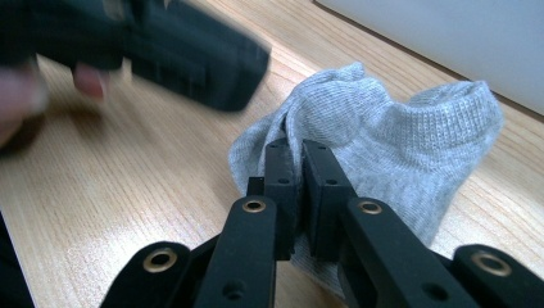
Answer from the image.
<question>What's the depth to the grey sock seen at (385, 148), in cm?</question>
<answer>9.2 centimetres</answer>
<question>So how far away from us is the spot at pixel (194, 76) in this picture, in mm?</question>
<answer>89 millimetres</answer>
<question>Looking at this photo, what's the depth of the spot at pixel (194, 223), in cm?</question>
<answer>11.5 centimetres</answer>
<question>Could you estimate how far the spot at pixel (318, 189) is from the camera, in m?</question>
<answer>0.071 metres</answer>
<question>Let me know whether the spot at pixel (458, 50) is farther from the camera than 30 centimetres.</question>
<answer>no</answer>
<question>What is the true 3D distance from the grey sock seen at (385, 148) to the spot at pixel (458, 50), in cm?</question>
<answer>8.6 centimetres</answer>
